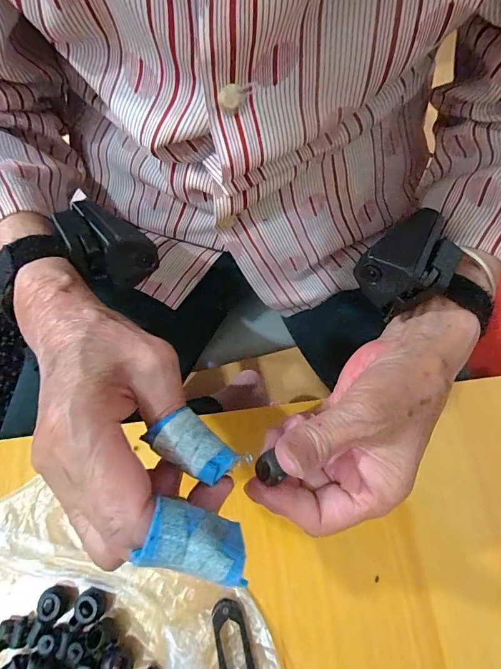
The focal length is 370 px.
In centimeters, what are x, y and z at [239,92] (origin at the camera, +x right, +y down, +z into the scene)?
(-0.5, -11.7, 17.7)

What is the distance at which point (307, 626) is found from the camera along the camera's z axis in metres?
0.226

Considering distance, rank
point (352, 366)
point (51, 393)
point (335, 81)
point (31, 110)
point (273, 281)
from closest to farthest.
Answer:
point (51, 393), point (335, 81), point (352, 366), point (31, 110), point (273, 281)

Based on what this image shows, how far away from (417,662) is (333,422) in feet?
0.567

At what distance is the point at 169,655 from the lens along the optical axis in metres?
0.217

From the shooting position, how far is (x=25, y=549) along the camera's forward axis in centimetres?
22.8

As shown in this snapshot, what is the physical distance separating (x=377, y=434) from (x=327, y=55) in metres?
0.180

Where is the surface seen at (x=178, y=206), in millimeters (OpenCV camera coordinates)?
(-56, -99, 282)

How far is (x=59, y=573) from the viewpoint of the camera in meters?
0.226

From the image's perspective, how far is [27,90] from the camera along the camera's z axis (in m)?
0.233

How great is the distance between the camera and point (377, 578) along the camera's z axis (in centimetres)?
23.6

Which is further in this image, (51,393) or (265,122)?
(265,122)

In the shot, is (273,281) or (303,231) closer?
(303,231)

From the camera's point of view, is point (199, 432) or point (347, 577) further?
point (347, 577)

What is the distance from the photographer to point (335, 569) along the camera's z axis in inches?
9.41

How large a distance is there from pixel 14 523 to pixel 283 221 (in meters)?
0.274

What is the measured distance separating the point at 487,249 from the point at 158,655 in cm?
31.2

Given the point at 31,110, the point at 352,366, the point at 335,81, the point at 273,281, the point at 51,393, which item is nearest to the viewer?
the point at 51,393

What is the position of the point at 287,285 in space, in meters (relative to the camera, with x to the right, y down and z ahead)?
(0.034, -0.045, 0.334)

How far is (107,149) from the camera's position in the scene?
272mm

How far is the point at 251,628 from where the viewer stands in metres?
0.222

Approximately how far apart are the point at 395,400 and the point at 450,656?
0.180 m

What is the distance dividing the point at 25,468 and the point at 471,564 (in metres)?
0.306
